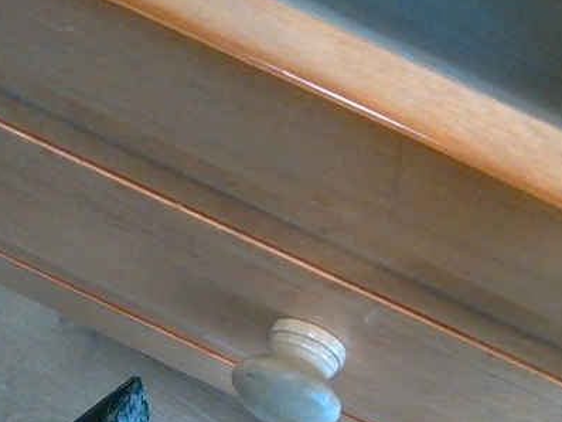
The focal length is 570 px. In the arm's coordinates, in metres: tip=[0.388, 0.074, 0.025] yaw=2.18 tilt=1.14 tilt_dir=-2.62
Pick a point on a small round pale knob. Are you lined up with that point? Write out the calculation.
Small round pale knob: pixel (283, 388)
Spot straight below the gripper: (353, 410)
Error right in the picture ≈ -0.014 m
Error up in the picture ≈ 0.003 m
Picture right, in the arm's axes = (cos(yaw), sin(yaw)) = (cos(2.18), sin(2.18)) = (-0.572, 0.820)
Picture up, in the arm's axes = (-sin(yaw), cos(yaw)) = (-0.820, -0.572)
Move = error right × picture right + error up × picture up = -0.014 × (-0.572, 0.820) + 0.003 × (-0.820, -0.572) = (0.006, -0.013) m
Target = tip + move = (0.388, 0.074) + (0.006, -0.013) = (0.394, 0.061) m
Length of the move = √(0.006² + (-0.013)²) = 0.014 m
Lined up (within 0.02 m)? 0.014 < 0.02, so yes
